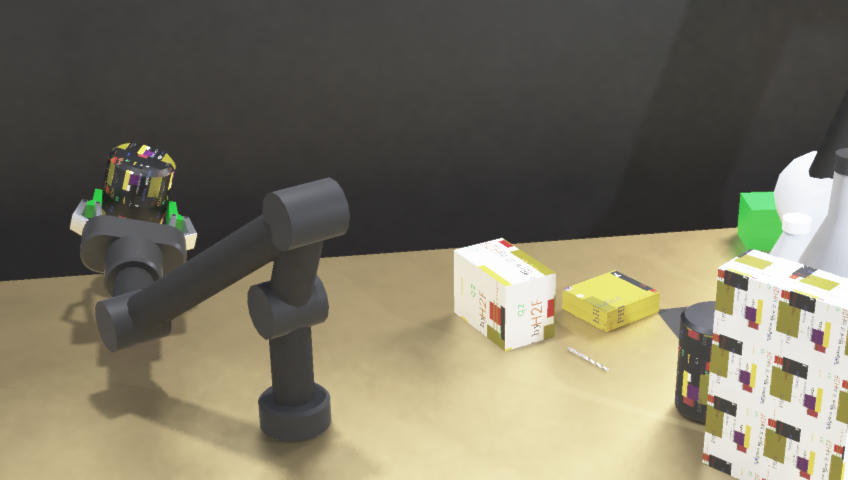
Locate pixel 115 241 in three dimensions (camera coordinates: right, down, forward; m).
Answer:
(-0.347, 0.002, 1.487)

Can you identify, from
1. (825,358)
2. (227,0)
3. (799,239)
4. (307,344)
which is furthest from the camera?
(227,0)

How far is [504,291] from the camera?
4.883ft

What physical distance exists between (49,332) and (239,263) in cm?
41.7

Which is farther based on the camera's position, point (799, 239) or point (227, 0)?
point (227, 0)

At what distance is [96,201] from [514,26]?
2.145ft

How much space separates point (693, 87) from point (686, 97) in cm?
1.8

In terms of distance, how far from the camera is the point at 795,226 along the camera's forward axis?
1430mm

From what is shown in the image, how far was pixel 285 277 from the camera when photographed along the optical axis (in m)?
1.27

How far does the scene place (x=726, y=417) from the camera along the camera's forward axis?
126.3cm

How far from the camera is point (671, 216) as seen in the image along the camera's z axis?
6.661 ft

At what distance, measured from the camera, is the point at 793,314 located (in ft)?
3.85

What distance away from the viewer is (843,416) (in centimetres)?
117.1

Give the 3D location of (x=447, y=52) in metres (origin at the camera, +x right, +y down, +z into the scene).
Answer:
(0.033, -0.266, 1.876)

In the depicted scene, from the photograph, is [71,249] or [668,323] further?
[71,249]

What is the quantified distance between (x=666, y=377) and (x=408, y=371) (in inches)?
11.26

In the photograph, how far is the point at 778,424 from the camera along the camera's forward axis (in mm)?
1223
